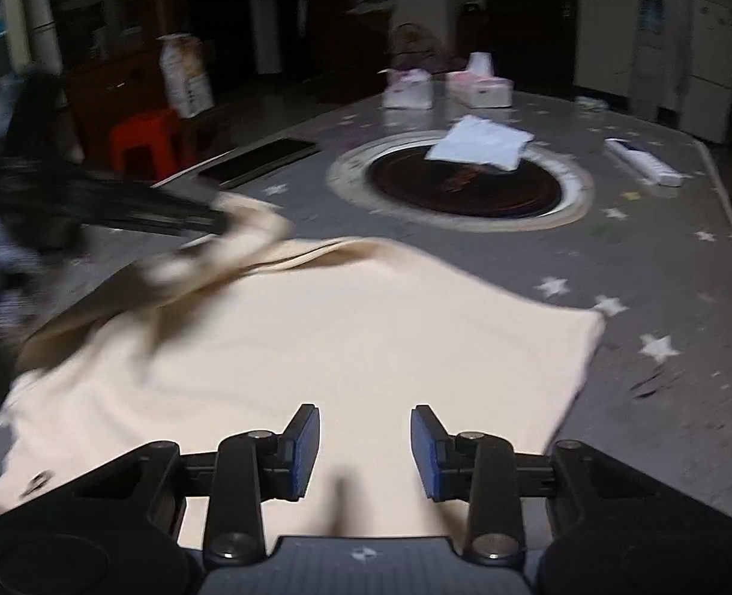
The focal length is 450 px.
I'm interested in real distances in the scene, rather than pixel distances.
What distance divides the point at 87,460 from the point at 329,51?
395.7 cm

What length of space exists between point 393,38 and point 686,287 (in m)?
4.241

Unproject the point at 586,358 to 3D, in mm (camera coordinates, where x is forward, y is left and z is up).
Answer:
(242, -131, -36)

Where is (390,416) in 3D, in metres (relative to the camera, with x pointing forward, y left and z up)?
(0.224, -0.013, -0.061)

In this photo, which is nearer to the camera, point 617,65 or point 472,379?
point 472,379

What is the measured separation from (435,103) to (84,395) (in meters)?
0.782

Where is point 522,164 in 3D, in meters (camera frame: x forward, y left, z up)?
(0.538, -0.204, 0.174)

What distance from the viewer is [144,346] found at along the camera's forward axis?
0.265 m

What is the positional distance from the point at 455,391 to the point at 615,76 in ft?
15.894

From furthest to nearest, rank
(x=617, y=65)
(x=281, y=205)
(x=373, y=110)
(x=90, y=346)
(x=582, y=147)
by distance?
(x=617, y=65)
(x=373, y=110)
(x=582, y=147)
(x=281, y=205)
(x=90, y=346)

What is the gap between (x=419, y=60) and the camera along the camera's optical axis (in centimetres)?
366.2

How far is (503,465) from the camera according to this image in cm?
8.1

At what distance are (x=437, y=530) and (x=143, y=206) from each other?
228mm

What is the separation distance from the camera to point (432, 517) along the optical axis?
17.7cm

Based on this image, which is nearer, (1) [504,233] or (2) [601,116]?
(1) [504,233]

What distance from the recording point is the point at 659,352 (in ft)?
0.838

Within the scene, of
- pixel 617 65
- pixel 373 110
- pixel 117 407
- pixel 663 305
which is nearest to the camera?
pixel 117 407

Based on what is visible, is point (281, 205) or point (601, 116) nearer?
point (281, 205)

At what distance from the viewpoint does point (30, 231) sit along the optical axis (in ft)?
0.656

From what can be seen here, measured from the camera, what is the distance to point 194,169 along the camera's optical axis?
22.77 inches

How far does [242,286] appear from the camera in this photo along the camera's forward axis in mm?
324

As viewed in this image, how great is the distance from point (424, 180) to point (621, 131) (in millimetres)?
492

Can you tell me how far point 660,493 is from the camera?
6.1 centimetres
